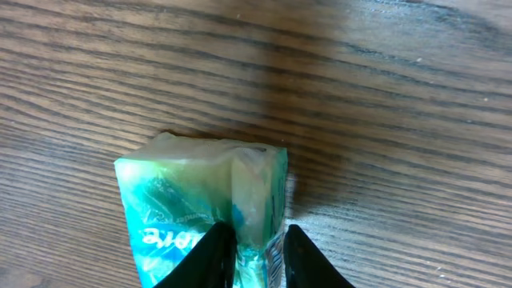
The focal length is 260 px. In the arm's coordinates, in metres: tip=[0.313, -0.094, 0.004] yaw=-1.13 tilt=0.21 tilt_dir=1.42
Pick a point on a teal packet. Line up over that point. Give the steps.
Teal packet: pixel (196, 182)
Going straight down, the gripper lands at: (254, 236)
Offset right in the image ≈ -0.018 m
Offset up in the image ≈ 0.024 m
Image right, in the arm's axes = (cos(yaw), sin(yaw)) = (cos(-1.13), sin(-1.13)) = (0.427, -0.904)
Image up, in the arm's axes = (-sin(yaw), cos(yaw)) = (0.904, 0.427)
Move = offset right × image right + offset up × image up = -0.018 × (0.427, -0.904) + 0.024 × (0.904, 0.427) = (0.014, 0.027) m
Target = tip + move = (0.313, -0.094) + (0.014, 0.027) = (0.327, -0.067) m
Distance to move = √(0.014² + 0.027²) = 0.030 m
Lined up already (within 0.02 m)? 0.030 ≥ 0.02, so no
